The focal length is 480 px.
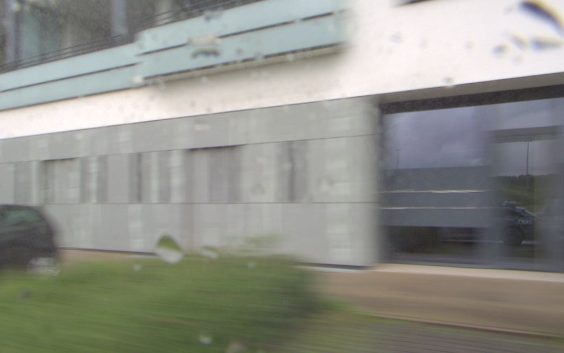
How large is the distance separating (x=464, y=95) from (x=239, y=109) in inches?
176

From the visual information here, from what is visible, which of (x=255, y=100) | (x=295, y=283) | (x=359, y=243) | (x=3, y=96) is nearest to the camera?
(x=295, y=283)

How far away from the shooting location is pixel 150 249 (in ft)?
38.0

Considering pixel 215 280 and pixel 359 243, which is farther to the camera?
pixel 359 243

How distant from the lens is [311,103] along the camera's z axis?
10.1 meters

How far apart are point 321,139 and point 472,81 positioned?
283cm

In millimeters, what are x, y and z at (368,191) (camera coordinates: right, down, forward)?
(1624, 286, 9515)

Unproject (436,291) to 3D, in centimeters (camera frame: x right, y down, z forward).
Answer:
(240, 175, 787)

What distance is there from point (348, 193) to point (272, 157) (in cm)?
182

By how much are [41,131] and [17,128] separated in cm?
111

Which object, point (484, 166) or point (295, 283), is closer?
point (295, 283)

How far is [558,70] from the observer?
8451 mm

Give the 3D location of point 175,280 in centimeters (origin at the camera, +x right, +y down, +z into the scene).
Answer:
(-109, 102, 476)

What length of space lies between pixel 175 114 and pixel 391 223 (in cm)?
552

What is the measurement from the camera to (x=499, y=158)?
969cm

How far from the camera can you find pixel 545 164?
944cm

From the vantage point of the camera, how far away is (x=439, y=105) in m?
10.6

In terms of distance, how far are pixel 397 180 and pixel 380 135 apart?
98 centimetres

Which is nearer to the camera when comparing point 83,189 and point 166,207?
point 166,207

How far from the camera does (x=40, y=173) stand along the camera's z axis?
13392mm

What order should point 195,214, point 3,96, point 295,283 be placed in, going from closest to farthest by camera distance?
point 295,283, point 195,214, point 3,96

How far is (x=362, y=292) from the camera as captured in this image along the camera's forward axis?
7.76 m

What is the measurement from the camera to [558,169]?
9327 millimetres
